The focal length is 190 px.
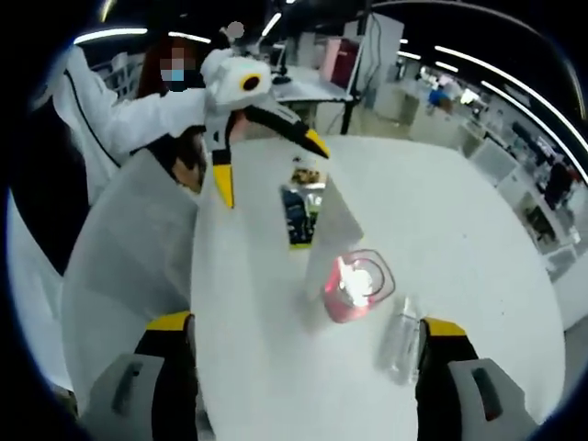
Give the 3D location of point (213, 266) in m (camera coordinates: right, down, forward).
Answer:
(-0.150, 0.061, 0.288)

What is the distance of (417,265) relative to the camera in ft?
1.042

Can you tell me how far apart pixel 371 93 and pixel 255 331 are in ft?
13.662

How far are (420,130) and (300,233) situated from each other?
2916 millimetres

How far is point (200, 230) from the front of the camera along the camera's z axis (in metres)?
0.330

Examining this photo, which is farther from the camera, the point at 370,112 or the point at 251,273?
the point at 370,112

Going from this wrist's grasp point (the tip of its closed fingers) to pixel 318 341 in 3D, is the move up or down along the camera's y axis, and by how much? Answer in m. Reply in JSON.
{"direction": "down", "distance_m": 0.096}

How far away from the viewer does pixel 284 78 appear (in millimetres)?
680

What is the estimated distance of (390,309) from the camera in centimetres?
26.6

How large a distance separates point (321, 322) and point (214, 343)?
0.154 metres

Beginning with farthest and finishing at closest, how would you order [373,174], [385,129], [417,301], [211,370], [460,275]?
[385,129] > [373,174] > [460,275] > [417,301] > [211,370]

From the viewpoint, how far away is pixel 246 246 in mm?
317

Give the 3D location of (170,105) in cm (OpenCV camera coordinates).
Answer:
(-20.3, -18.6, 19.2)

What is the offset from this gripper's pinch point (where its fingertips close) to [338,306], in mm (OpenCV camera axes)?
(12, 0, 4)

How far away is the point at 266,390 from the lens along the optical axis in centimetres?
18.2

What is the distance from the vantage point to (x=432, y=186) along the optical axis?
1.622ft

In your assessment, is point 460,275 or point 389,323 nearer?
point 389,323

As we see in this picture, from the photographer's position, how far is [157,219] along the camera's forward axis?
0.266 metres

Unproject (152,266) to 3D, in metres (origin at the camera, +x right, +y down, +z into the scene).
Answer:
(-0.247, 0.060, 0.236)

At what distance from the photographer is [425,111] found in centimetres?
200.1

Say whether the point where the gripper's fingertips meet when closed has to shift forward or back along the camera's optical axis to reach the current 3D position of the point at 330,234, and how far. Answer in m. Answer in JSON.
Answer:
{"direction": "forward", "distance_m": 0.024}

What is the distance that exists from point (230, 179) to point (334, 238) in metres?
0.124

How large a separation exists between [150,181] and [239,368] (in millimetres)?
327

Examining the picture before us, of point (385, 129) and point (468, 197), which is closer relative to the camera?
point (468, 197)

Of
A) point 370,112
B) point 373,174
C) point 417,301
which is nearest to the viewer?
point 417,301

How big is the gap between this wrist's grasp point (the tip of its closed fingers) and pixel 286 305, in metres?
0.150

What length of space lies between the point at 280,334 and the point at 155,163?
0.356 meters
